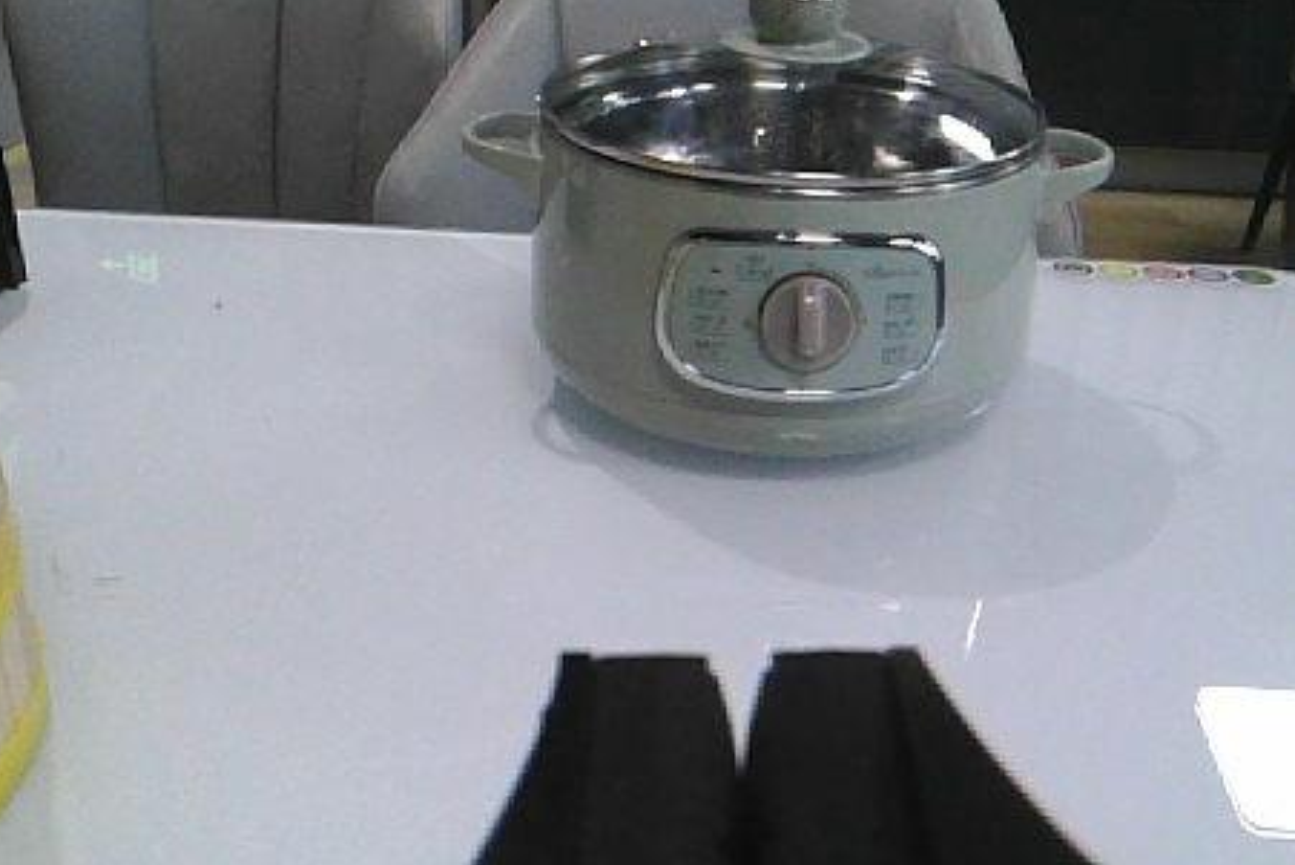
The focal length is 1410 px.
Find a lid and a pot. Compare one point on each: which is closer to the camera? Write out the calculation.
Lid: at (891, 119), depth ≈ 65.4 cm
Pot: at (782, 262), depth ≈ 56.7 cm
Depths: 56.7 < 65.4
Closer to the camera: pot
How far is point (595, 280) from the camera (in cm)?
61.3
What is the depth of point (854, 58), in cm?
64.3
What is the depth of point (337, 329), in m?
0.750
